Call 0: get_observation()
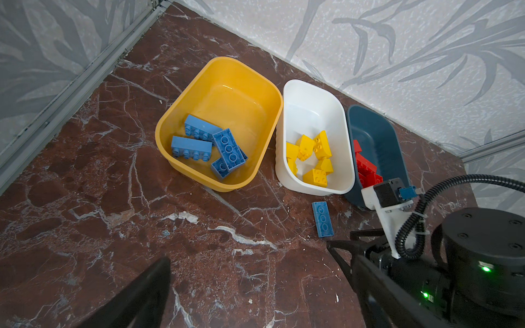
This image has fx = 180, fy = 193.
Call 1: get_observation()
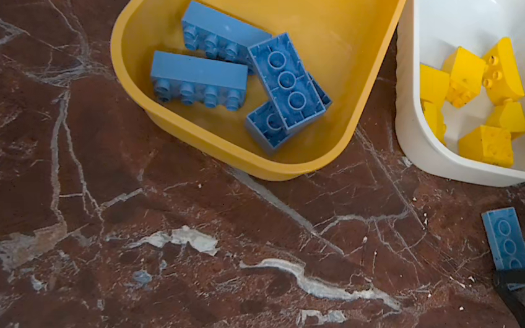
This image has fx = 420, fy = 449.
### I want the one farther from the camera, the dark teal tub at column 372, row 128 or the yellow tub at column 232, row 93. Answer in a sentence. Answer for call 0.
Comparing how far the dark teal tub at column 372, row 128 and the yellow tub at column 232, row 93 are from the camera, the farther is the dark teal tub.

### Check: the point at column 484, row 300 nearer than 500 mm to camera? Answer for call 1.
yes

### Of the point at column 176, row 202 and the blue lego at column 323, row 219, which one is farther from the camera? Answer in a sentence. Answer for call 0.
Of the blue lego at column 323, row 219 and the point at column 176, row 202, the more distant from the viewpoint is the blue lego at column 323, row 219.

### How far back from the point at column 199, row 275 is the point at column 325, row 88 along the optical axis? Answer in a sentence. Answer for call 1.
The point at column 325, row 88 is more remote from the camera than the point at column 199, row 275 by 47 mm.

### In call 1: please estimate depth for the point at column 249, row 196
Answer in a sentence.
The camera sees the point at column 249, row 196 at a depth of 333 mm.

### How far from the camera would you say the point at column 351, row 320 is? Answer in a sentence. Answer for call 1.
The depth at the point at column 351, row 320 is 314 mm.

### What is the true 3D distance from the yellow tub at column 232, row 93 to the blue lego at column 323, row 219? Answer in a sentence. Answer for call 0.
Measured in 3D, the distance from the yellow tub at column 232, row 93 to the blue lego at column 323, row 219 is 323 mm.

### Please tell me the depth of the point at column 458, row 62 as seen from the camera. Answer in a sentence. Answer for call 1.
The camera sees the point at column 458, row 62 at a depth of 355 mm.

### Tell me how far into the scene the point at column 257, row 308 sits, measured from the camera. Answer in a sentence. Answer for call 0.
The camera is separated from the point at column 257, row 308 by 284 mm.

